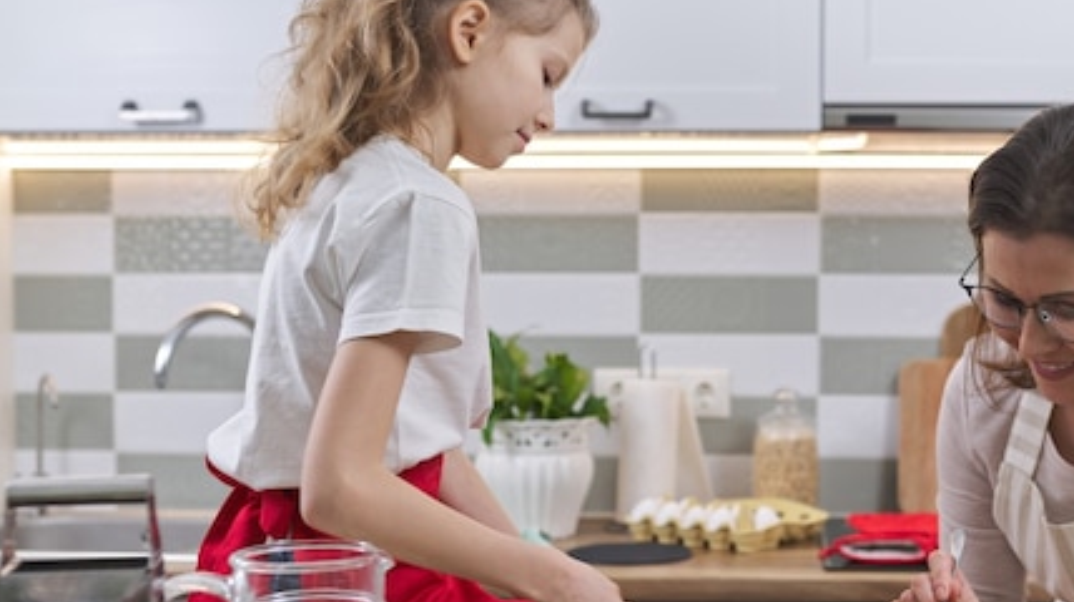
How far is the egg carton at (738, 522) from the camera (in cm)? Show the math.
Endpoints: (624, 521), (826, 521)
Actual span ≈ 32.0 cm
Span in the image = 826 - 624 = 202 px
Focal length ≈ 1630 px
Depth = focal length · actual span / span in the image = 1630 · 32.0 / 202 = 258.2 cm
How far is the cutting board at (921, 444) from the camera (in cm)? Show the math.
Endpoints: (927, 358), (909, 511)
Actual span ≈ 26.4 cm
Span in the image = √((927 - 909)² + (511 - 358)²) = 154 px
Depth = focal length · actual span / span in the image = 1630 · 26.4 / 154 = 279.4 cm
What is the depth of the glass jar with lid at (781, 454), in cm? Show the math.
Endpoints: (788, 388), (784, 499)
Actual span ≈ 19.3 cm
Span in the image = √((788 - 784)² + (499 - 388)²) = 111 px
Depth = focal length · actual span / span in the image = 1630 · 19.3 / 111 = 283.4 cm
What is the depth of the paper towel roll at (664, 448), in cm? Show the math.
Endpoints: (627, 380), (627, 518)
Actual span ≈ 23.7 cm
Span in the image = 518 - 380 = 138 px
Depth = focal length · actual span / span in the image = 1630 · 23.7 / 138 = 279.9 cm
